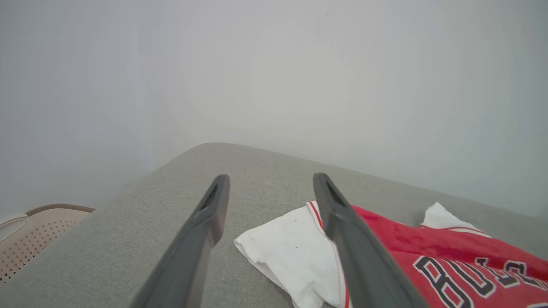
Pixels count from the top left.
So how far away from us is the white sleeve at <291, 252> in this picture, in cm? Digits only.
25.3
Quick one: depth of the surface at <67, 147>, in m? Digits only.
0.545
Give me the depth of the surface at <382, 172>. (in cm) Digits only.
64.4
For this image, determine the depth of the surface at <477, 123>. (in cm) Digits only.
53.9
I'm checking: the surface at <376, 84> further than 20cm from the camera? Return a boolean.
True
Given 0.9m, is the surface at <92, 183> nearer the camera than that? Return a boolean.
True
